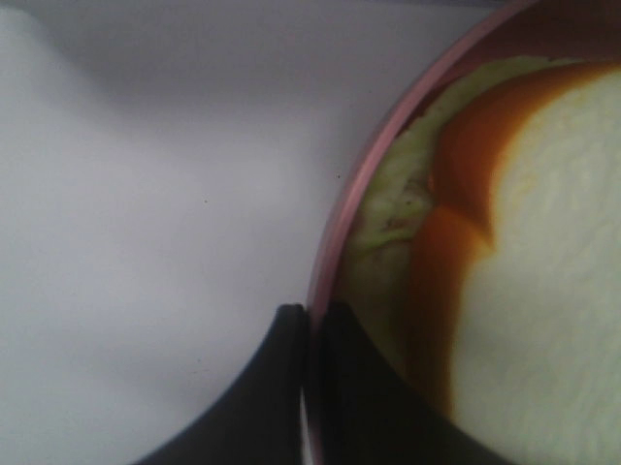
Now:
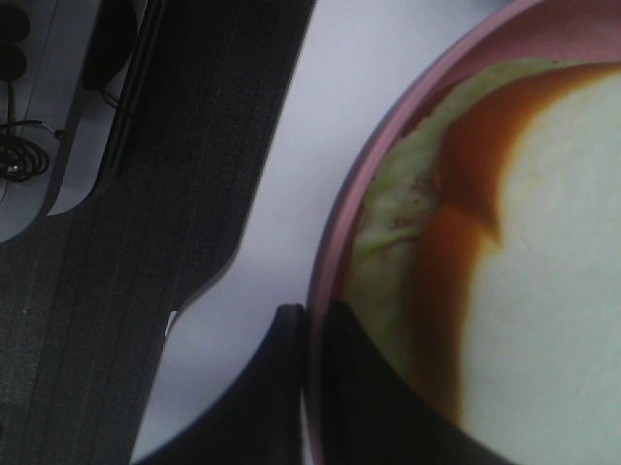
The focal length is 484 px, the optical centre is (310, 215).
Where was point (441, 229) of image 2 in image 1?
moved
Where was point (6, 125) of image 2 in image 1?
out of view
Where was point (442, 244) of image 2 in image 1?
moved
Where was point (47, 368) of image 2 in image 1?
out of view
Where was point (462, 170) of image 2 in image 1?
moved
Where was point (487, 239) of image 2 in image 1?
moved
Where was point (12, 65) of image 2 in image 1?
out of view
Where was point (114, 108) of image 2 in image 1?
out of view
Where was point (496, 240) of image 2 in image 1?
moved
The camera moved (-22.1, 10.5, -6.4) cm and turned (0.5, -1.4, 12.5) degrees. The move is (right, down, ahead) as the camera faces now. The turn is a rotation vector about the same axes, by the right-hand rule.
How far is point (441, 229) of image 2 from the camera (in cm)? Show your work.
In image 1: it moved, so can't triangulate
Estimated depth: about 11.6 cm
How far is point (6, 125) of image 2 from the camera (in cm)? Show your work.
In image 1: out of view, so can't triangulate
Estimated depth: about 39.8 cm
